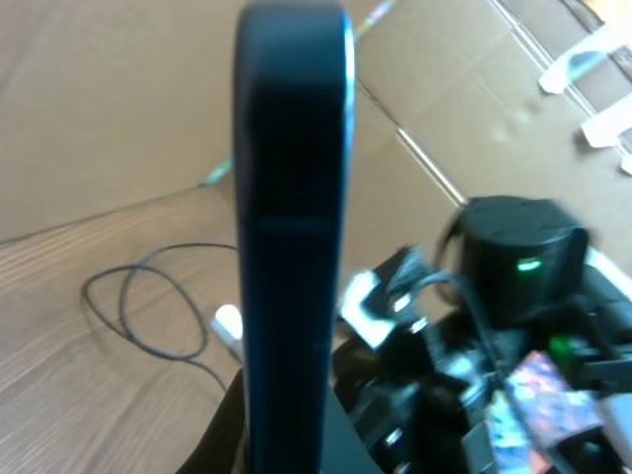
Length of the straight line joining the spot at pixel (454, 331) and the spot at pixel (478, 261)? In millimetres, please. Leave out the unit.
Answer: 50
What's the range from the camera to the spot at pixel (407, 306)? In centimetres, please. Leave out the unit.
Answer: 23.1
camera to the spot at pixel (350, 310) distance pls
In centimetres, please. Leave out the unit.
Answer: 21.6
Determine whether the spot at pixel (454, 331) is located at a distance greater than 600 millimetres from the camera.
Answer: no
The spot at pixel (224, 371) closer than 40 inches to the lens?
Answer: yes
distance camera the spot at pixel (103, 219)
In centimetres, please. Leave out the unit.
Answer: 69.8
